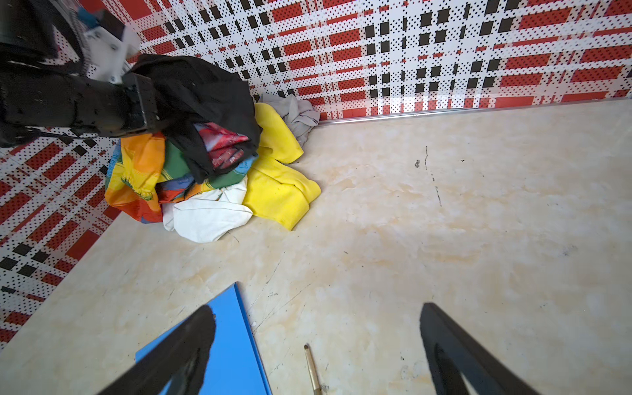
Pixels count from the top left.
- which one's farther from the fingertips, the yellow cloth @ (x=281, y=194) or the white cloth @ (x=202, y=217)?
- the white cloth
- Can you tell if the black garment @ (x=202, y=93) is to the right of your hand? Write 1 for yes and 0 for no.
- 0
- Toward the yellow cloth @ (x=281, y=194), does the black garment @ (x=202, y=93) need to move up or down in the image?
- down
